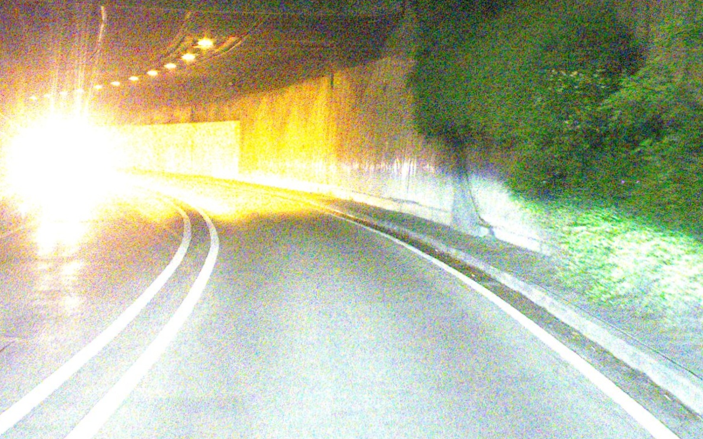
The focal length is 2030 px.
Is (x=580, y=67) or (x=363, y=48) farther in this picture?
(x=363, y=48)

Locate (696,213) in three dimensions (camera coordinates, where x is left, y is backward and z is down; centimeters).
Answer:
(-249, -1452, -5)

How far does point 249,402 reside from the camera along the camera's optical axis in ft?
40.0

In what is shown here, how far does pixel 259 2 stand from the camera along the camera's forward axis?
50512 mm

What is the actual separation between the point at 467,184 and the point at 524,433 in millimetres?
27228

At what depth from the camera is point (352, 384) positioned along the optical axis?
13.2m

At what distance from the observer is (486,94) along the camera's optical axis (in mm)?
31041

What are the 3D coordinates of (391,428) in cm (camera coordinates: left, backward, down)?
(-22, -1114, 114)

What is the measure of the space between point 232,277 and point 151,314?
18.0ft

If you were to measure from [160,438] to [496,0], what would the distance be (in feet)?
94.7

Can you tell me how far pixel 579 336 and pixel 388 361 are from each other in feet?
9.55

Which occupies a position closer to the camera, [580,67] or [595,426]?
[595,426]

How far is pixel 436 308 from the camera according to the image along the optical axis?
1969cm

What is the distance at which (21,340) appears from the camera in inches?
617

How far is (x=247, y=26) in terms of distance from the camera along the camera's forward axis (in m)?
57.1

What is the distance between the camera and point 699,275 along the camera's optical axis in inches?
569

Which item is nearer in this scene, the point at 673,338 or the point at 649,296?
the point at 673,338

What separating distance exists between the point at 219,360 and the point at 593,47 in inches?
481

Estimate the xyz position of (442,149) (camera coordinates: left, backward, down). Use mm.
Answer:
(-1899, -42126, -1438)

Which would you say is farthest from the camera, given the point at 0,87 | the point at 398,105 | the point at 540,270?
the point at 398,105

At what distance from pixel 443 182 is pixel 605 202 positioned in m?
21.1

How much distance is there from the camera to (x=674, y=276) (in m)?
15.9

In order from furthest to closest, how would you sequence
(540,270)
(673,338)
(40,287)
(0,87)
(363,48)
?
(363,48)
(0,87)
(540,270)
(40,287)
(673,338)
